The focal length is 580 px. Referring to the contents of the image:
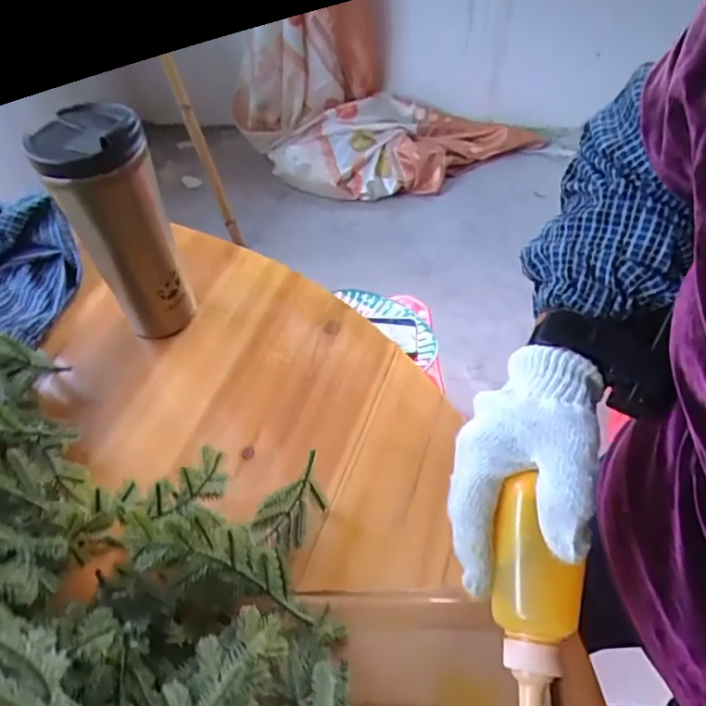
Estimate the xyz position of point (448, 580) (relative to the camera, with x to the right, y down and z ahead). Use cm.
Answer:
(6.4, 15.1, 38.4)

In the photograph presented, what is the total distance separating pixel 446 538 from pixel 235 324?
285 mm

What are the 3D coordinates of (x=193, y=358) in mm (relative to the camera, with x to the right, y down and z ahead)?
(-155, 5, 560)

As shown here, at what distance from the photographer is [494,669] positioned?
0.345 meters

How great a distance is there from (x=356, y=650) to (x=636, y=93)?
0.389 meters

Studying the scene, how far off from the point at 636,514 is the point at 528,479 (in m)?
0.105

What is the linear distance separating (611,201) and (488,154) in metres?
1.873

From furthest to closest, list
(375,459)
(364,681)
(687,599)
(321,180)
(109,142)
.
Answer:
(321,180) → (375,459) → (109,142) → (364,681) → (687,599)

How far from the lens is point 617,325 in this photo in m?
0.350

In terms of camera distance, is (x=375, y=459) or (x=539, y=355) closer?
(x=539, y=355)

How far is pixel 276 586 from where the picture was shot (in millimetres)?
355

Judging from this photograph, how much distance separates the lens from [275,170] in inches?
81.89

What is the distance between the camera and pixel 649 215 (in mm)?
354

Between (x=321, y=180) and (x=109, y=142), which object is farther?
(x=321, y=180)

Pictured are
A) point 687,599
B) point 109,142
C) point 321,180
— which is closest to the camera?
point 687,599

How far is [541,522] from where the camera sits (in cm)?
30.9

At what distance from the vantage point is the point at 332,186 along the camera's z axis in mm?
2054

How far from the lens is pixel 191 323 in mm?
554

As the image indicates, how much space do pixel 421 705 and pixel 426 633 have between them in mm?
40

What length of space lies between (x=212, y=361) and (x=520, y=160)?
186.3cm

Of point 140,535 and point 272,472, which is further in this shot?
point 272,472

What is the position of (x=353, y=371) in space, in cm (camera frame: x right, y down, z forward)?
(0.0, 1.6, 50.6)

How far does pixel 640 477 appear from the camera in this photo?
371 millimetres
